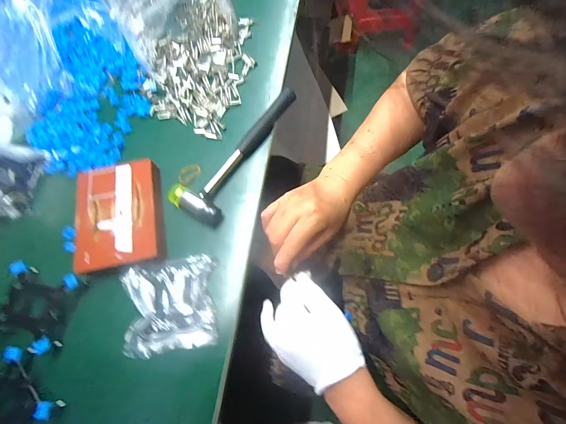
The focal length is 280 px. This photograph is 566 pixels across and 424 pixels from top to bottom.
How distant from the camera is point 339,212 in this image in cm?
35.6

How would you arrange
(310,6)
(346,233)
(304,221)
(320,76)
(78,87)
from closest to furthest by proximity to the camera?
(304,221), (346,233), (78,87), (320,76), (310,6)

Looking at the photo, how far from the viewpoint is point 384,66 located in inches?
58.31

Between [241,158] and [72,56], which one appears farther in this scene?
[72,56]

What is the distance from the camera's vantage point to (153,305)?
349 millimetres

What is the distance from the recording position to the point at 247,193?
1.321 ft

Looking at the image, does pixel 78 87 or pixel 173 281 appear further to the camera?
pixel 78 87

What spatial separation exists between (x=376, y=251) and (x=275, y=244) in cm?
12.1

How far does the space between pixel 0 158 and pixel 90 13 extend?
0.872ft

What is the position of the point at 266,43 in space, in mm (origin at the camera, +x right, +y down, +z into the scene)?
(-29, -290, 486)

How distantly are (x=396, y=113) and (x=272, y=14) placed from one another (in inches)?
12.32

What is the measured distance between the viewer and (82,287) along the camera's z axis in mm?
365

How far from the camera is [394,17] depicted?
136.2 centimetres

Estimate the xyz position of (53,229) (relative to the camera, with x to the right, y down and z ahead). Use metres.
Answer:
(-0.346, 0.026, 0.427)

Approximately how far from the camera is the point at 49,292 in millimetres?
355

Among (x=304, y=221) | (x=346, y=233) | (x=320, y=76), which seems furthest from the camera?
(x=320, y=76)

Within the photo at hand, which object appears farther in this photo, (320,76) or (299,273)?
(320,76)

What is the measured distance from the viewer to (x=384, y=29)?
1.40 m

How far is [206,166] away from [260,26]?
0.941 feet

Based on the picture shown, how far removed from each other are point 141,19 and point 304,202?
1.535 ft

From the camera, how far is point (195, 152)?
42.8 centimetres

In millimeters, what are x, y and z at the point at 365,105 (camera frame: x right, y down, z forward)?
(403, -521, 1379)

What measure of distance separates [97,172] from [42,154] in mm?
115
